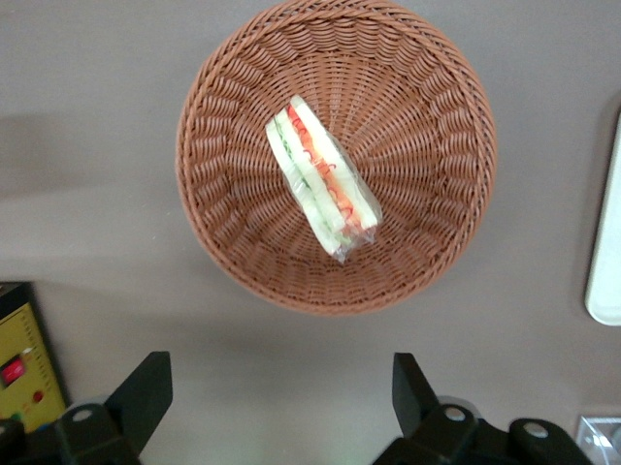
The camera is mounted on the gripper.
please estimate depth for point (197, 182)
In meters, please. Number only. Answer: 0.362
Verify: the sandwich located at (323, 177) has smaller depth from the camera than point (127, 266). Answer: yep
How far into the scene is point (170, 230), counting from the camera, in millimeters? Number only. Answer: 431
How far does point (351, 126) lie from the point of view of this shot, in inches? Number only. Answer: 14.4
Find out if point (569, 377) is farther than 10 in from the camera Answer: yep
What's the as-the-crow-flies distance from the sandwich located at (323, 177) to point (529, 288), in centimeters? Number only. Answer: 29.4
